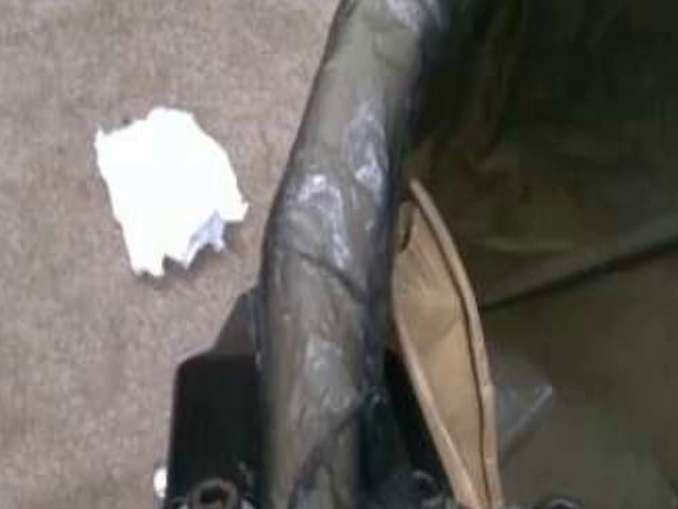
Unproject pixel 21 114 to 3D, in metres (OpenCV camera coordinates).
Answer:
(-0.245, -0.083, 0.497)

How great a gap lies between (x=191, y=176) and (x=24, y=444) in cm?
18.3

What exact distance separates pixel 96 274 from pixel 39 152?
0.092 metres

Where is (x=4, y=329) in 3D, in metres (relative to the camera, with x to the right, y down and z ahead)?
(-0.225, 0.038, 0.425)

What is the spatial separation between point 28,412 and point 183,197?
0.155m

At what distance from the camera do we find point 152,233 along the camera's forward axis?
46.5 cm

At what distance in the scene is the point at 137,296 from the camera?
1.515 feet

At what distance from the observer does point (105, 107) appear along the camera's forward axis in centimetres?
52.1

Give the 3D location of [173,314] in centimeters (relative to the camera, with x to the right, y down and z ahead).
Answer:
(-11.6, 3.2, 46.3)

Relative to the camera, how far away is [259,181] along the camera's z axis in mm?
531

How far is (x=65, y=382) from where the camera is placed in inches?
16.63

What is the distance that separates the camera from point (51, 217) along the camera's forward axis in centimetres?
46.9

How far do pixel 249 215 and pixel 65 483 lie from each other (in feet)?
0.663

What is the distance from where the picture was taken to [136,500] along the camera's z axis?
0.405m

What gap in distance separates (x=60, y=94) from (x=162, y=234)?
0.456 ft

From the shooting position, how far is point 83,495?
397 mm

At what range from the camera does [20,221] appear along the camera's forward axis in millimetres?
460
